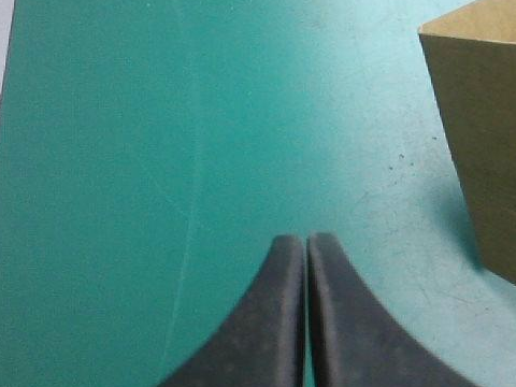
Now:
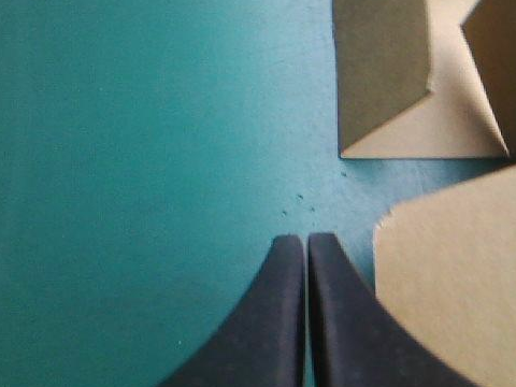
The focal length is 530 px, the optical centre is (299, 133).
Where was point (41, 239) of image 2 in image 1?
[216, 197]
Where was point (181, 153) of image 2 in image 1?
[309, 132]
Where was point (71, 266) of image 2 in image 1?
[239, 214]
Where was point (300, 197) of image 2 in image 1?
[402, 159]
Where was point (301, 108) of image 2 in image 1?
[398, 94]
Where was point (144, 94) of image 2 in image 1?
[279, 92]
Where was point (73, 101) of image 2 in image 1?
[229, 101]
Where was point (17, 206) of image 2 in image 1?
[198, 176]
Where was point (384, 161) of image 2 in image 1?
hidden
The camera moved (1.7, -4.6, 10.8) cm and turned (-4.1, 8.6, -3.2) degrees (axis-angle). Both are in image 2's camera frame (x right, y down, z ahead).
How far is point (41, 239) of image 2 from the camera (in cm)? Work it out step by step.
Match in image 1: (216, 197)
Lens distortion: small
Corrected for the turn = (216, 197) rotated by (4.1, -8.6, 3.2) degrees = (130, 153)
Parallax in x = 130 − 41 = 89 px
Pixels from centre = 130 − 299 = -169 px
Depth = (focal length × move right − pixels from centre × move ahead) / parallax = (530 × 1.7 − (-169) × 10.8) / 89 = (901 − (-1825.2)) / 89 = 2726.2 / 89 = 30.6 cm
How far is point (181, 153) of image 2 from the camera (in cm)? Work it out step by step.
Match in image 1: (309, 132)
Lens distortion: small
Corrected for the turn = (309, 132) rotated by (4.1, -8.6, 3.2) degrees = (230, 92)
Parallax in y = 92 − 153 = -61 px
Pixels from centre = 92 − 133 = -41 px
Depth = (focal length × move down − pixels from centre × move ahead) / parallax = (530 × (-4.6) − (-41) × 10.8) / (-61) = (-2438 − (-442.8)) / (-61) = -1995.2 / (-61) = 32.7 cm
